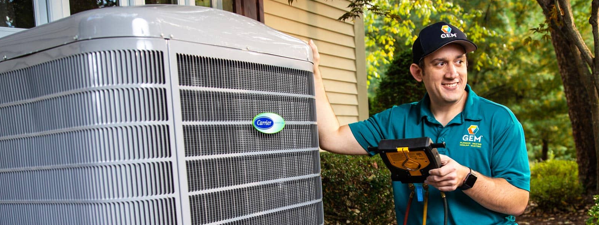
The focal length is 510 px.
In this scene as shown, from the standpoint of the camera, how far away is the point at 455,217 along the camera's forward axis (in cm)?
215

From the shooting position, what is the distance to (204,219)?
1551 millimetres

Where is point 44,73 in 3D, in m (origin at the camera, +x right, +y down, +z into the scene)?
(-0.76, -0.12, 1.51)

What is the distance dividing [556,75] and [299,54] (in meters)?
15.4

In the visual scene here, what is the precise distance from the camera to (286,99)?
1.82m

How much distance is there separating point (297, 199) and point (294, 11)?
3.64m

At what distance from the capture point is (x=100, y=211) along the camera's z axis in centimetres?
141

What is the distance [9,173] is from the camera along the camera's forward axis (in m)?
1.66

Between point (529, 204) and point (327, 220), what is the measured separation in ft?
17.3

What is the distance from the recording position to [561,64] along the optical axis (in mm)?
7266

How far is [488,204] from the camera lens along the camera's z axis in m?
2.04

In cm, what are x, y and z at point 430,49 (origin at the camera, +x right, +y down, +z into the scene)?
(56, -27, 215)

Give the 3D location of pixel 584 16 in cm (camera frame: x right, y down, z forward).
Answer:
(516, -174, 923)

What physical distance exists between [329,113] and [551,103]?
15778 millimetres

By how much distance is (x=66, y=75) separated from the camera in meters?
1.44

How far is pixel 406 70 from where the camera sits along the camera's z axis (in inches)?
467

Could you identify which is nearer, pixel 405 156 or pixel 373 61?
pixel 405 156

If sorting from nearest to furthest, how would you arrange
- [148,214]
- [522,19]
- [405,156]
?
[148,214] < [405,156] < [522,19]

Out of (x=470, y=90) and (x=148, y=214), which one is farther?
(x=470, y=90)

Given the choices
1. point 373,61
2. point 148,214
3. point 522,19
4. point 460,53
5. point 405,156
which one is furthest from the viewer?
point 522,19

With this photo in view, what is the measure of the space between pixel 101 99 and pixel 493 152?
1574 millimetres

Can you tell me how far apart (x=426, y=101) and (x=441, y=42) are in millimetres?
349

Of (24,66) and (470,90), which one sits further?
(470,90)
